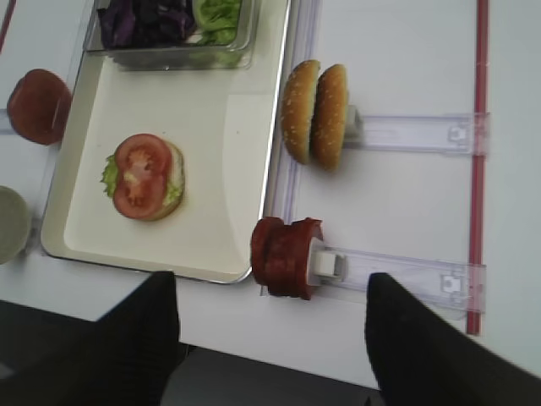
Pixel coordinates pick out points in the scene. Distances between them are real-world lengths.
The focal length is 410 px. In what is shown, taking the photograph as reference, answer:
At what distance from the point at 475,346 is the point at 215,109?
0.40 m

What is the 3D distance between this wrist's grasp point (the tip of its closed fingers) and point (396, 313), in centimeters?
3.9

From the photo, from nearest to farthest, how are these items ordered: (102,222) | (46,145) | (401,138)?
(401,138) → (102,222) → (46,145)

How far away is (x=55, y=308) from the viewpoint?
45.6 centimetres

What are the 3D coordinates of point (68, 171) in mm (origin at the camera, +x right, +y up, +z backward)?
(-235, 22, -477)

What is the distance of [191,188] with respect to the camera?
437 mm

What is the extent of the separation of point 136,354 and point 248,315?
1.022 feet

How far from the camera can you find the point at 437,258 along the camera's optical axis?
350 mm

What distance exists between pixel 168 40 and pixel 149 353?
433mm

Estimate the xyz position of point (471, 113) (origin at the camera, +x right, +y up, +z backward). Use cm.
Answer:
(17.6, 6.8, -36.9)

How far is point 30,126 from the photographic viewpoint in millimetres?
467

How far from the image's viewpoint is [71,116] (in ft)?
1.57

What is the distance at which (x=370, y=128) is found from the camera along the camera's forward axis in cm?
39.4

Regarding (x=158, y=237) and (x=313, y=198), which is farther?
(x=158, y=237)

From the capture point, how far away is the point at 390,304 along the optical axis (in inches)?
3.80

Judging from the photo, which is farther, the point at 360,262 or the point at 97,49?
the point at 97,49

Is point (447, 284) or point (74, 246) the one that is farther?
point (74, 246)

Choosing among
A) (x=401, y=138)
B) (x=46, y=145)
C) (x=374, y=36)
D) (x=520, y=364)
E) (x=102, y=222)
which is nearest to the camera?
(x=520, y=364)

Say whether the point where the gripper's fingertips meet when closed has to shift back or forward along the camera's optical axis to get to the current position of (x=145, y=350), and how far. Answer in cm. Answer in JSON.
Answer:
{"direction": "back", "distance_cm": 2.6}

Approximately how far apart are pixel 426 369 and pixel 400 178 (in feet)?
1.03

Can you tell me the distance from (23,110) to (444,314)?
0.47 meters

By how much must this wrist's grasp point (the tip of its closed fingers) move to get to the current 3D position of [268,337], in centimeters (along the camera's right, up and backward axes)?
(-0.4, -10.1, -25.9)

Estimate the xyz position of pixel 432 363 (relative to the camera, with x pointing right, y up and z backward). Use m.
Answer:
(0.029, -0.031, -0.075)

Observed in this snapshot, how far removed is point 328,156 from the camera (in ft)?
1.10

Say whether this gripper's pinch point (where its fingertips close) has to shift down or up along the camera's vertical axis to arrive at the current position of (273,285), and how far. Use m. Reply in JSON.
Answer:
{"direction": "down", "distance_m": 0.044}

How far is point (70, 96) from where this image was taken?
0.51 meters

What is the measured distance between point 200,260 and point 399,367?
0.34m
